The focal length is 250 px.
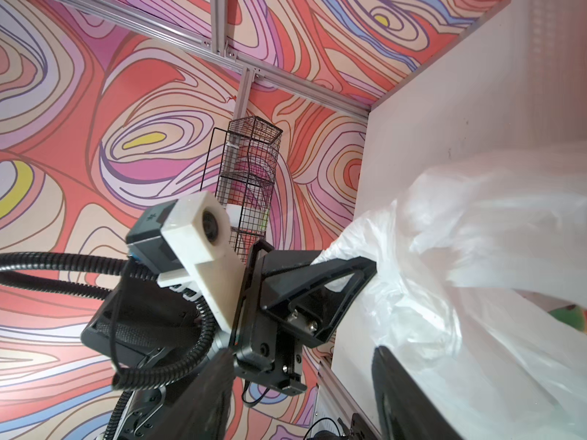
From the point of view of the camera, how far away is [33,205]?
1.888 ft

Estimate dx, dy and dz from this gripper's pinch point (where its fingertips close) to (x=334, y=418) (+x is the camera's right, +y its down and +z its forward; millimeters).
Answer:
(101, 413, 514)

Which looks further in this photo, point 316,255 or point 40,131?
point 40,131

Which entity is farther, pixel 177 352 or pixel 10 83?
pixel 10 83

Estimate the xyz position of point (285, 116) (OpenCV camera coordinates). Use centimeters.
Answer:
(-2.4, -29.1, 74.0)

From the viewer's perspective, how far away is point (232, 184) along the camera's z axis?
669mm

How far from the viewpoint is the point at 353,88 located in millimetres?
720

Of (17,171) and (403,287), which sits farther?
(17,171)

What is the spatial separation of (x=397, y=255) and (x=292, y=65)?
0.706 m

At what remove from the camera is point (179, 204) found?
0.473 feet

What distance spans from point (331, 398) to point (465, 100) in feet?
2.300

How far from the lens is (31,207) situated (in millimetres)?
574

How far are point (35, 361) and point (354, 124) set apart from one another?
1.004 metres

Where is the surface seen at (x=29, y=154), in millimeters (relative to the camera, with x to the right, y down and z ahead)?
(-593, -140, 576)

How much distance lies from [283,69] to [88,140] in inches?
20.65

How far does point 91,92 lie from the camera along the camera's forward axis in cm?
61.2

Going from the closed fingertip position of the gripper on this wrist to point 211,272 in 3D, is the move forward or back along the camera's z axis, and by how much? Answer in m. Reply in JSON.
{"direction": "forward", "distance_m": 0.063}

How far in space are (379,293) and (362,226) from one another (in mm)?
45

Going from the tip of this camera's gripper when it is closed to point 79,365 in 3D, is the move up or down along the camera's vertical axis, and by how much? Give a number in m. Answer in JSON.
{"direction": "down", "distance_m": 0.267}

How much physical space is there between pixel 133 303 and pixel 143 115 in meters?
0.608

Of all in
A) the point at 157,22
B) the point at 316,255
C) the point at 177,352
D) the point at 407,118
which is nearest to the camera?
the point at 316,255

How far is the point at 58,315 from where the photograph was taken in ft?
1.917

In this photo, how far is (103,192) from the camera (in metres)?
0.612

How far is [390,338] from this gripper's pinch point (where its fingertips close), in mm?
86

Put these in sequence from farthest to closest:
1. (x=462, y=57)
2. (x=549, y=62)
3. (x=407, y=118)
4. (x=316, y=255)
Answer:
1. (x=407, y=118)
2. (x=462, y=57)
3. (x=549, y=62)
4. (x=316, y=255)

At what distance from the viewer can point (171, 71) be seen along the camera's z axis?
66.1 centimetres

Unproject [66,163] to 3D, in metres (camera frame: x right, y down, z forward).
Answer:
(-0.528, -0.124, 0.594)
